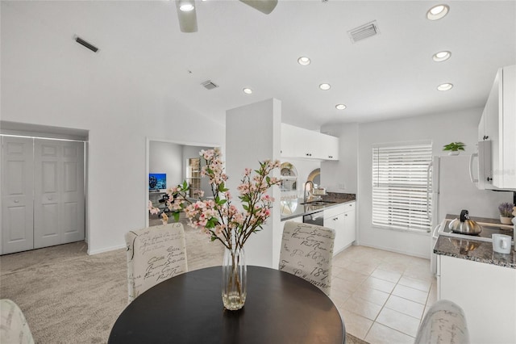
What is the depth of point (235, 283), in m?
1.133
